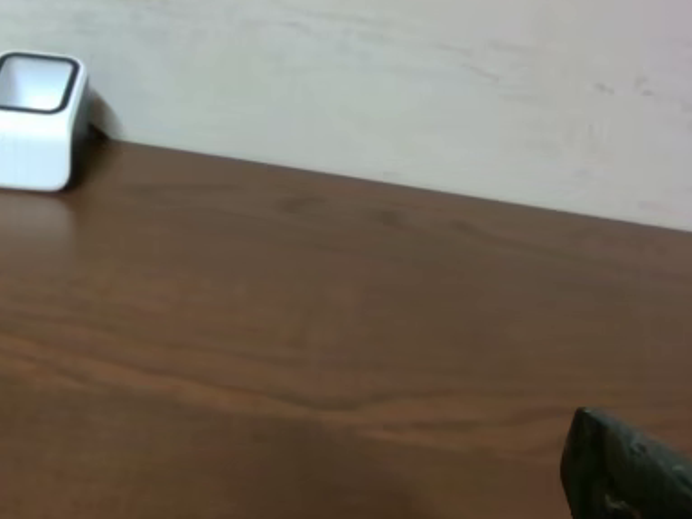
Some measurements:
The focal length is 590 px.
Q1. Compute the depth of point x=358, y=187 in camera coordinates. Give it in cm. Just the number.
A1. 58.3

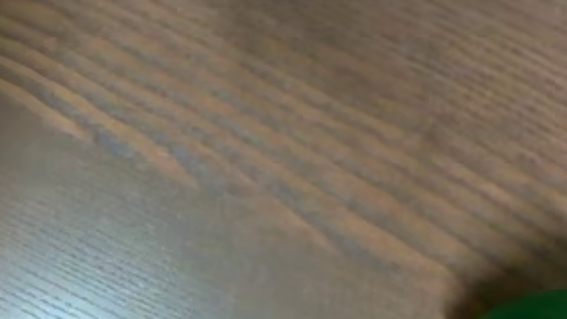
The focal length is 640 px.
Q2. Compute the depth of point x=195, y=211 in camera coordinates. Give it in cm. Just the number.
A2. 32.4

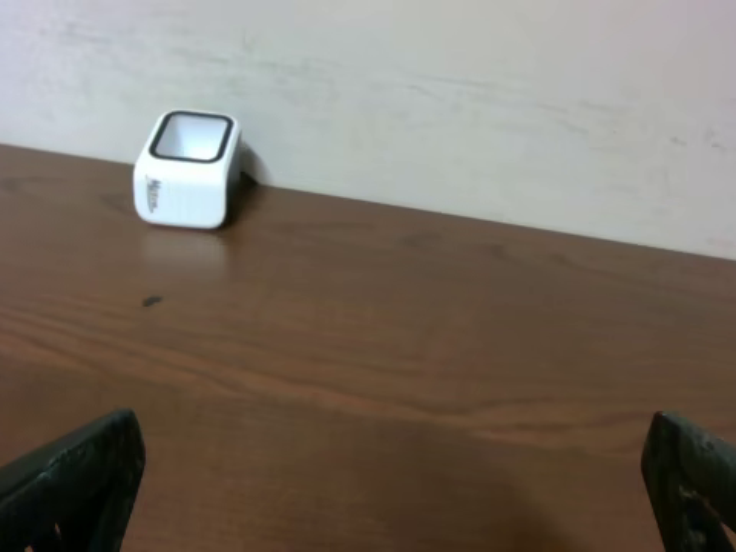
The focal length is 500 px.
Q3. Compute the depth of point x=239, y=186 in camera coordinates. Give it in cm. Just the number.
A3. 59.6

